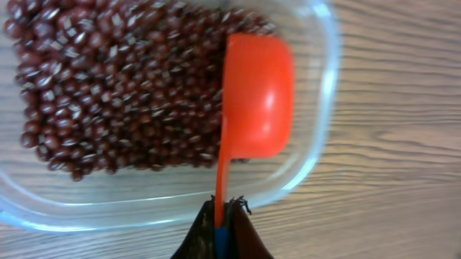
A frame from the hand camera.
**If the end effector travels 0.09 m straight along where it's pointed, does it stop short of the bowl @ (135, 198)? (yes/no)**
no

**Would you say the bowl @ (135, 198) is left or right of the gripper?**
left

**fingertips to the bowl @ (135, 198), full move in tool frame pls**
left 0.074 m / down 0.055 m / forward 0.072 m

